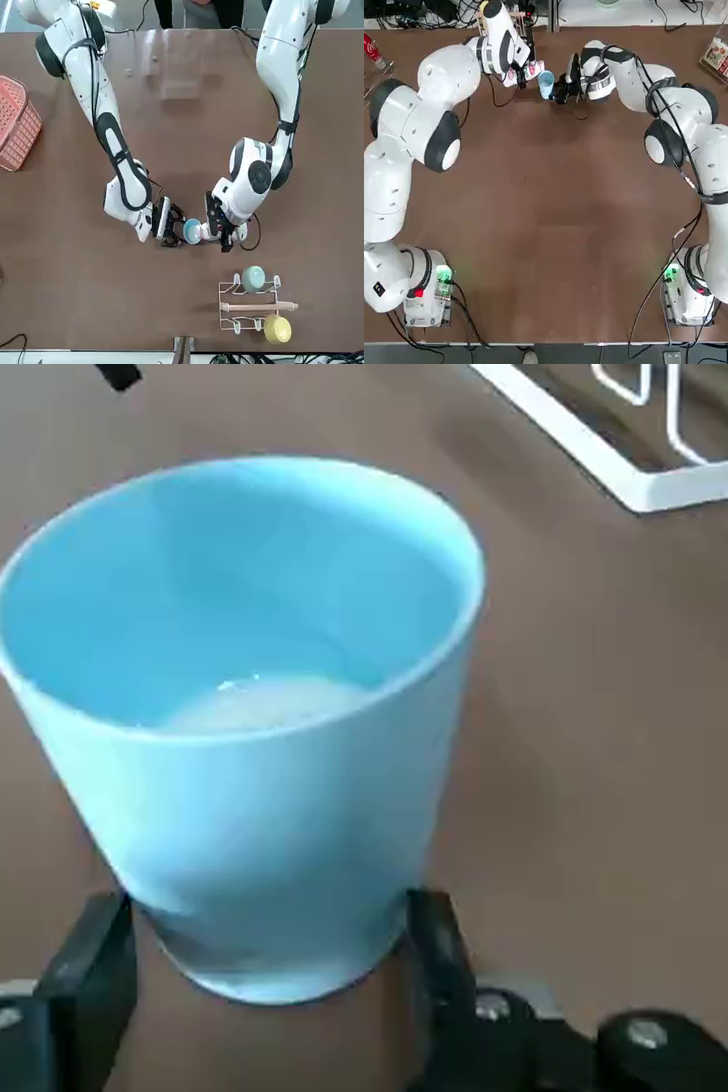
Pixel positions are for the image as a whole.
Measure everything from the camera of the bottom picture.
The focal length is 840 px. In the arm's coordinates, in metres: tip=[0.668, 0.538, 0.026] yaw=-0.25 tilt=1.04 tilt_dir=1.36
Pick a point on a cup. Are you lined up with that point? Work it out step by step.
Cup: at (242, 710)
Going straight down, the gripper lands at: (286, 974)
Error right in the picture: about -0.006 m
Error up in the picture: about 0.035 m
Picture right, in the arm's axes = (cos(yaw), sin(yaw)) = (cos(-0.25), sin(-0.25)) = (0.969, -0.247)
Picture up, in the arm's axes = (-sin(yaw), cos(yaw)) = (0.247, 0.969)
Move = error right * picture right + error up * picture up = -0.006 * (0.969, -0.247) + 0.035 * (0.247, 0.969) = (0.003, 0.035) m
Goal = tip + move = (0.668, 0.538) + (0.003, 0.035) = (0.671, 0.573) m
Distance to move = sqrt(0.003^2 + 0.035^2) = 0.035 m
Lined up (within 0.02 m)? 0.035 >= 0.02, so no
